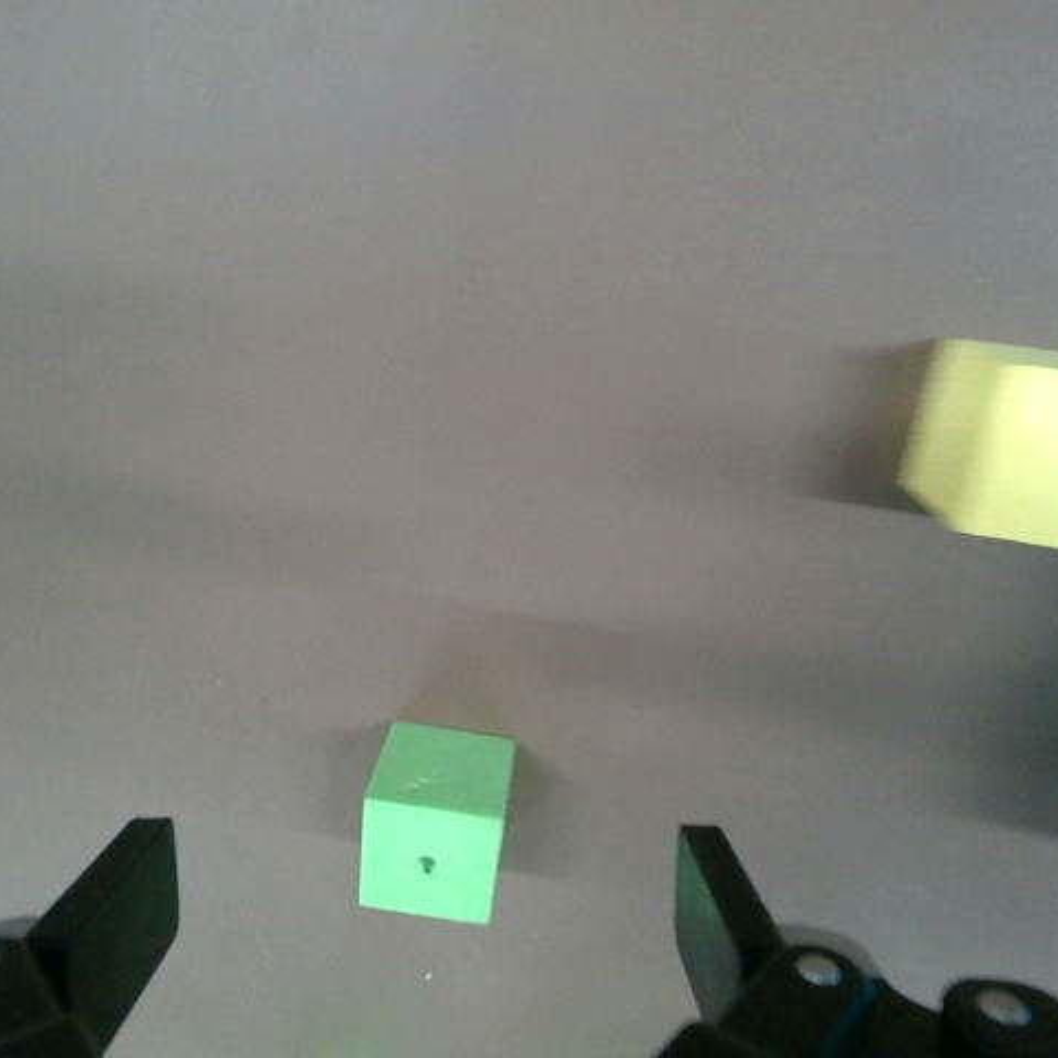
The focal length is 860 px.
Could a parallel gripper set to 30 mm close around the block seen at x=437, y=792? Yes or no? no
I want to know how far the block seen at x=437, y=792 is from the camera. Use mm. Digits only. 374
